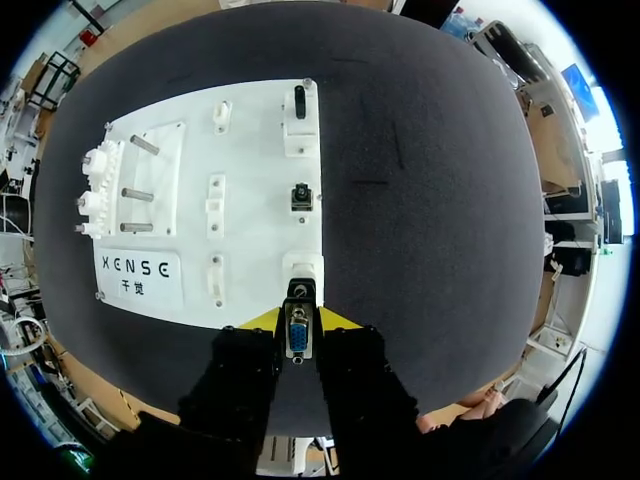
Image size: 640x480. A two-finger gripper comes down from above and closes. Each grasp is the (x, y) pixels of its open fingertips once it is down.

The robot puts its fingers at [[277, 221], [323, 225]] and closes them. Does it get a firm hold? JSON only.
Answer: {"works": false, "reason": "misses"}

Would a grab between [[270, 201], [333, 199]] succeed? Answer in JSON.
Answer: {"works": true}

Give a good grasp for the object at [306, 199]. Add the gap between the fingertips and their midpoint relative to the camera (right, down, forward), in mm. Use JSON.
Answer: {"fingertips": [[278, 199], [324, 201]], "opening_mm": 39, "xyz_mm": [-6, -28, 176]}

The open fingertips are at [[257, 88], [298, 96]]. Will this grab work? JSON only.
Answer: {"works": false, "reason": "finger_hits_object"}

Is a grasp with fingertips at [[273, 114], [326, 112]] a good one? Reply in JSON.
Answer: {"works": true}

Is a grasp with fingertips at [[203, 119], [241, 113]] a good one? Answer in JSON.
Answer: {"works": true}

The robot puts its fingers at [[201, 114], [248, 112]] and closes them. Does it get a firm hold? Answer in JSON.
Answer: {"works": true}

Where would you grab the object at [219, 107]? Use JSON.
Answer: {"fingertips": [[208, 114], [239, 113]]}

